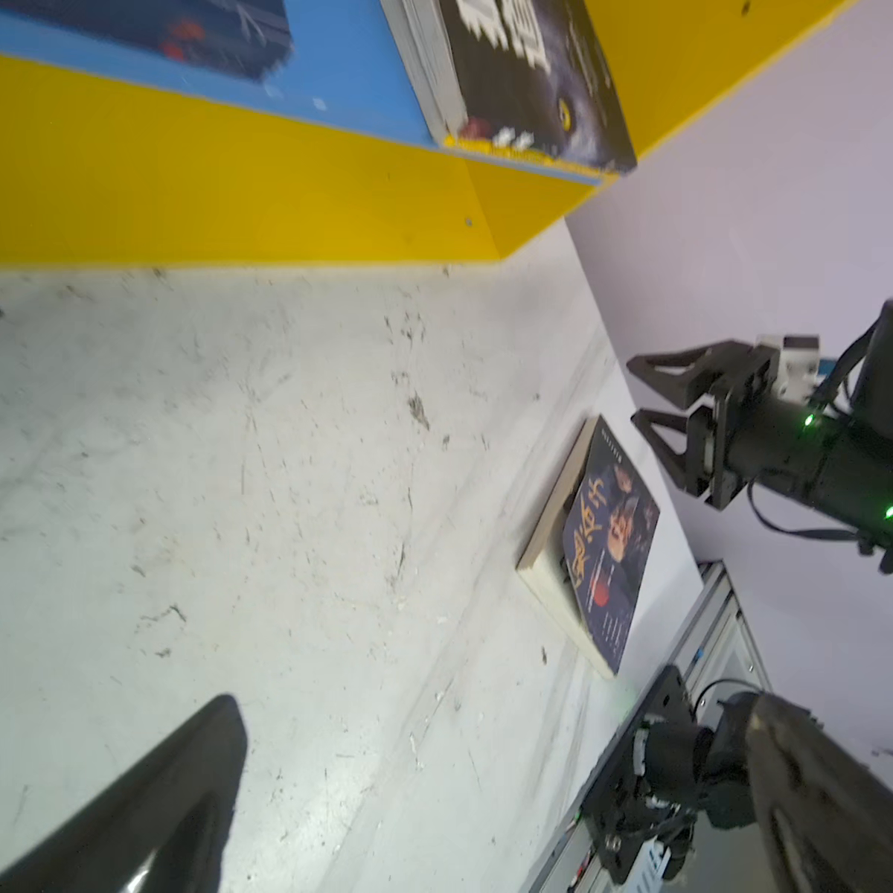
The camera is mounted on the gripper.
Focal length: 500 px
Would the cover at 612,522 appear on the left or right if this photo were shown unmirrored? Return JSON. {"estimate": "right"}
From which side should air be blown at the cover at 612,522 to move it toward the photo's middle, left or right? Return JSON. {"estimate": "right"}
